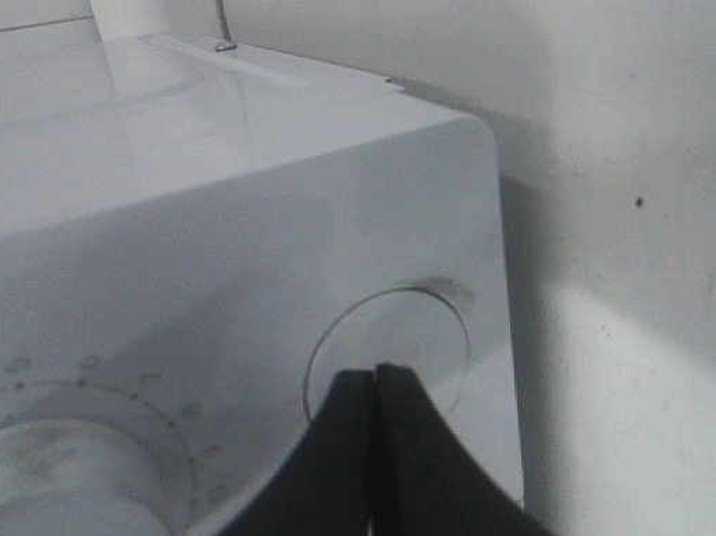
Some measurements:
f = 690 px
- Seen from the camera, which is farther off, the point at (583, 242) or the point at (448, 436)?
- the point at (583, 242)
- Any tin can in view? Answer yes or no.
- no
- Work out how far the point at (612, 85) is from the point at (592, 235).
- 3.1 cm
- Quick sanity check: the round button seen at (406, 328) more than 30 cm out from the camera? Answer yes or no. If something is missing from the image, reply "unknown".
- no
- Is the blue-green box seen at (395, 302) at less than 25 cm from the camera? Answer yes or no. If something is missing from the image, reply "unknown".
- unknown
